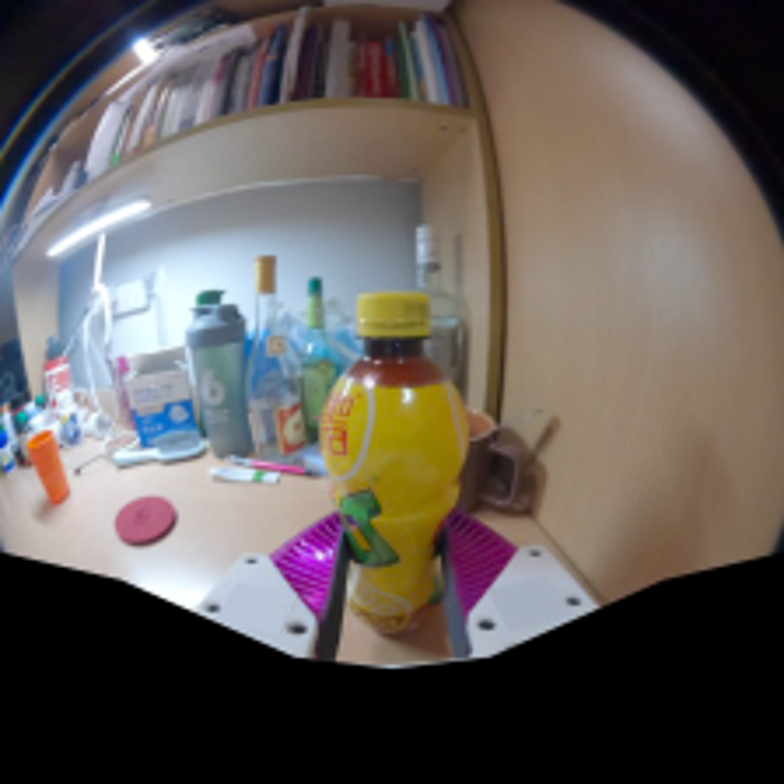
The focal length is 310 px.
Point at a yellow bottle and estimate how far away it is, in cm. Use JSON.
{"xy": [393, 425], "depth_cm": 9.3}
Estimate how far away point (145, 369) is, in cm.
38.1
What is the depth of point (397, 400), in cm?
9.4
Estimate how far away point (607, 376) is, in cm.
18.6
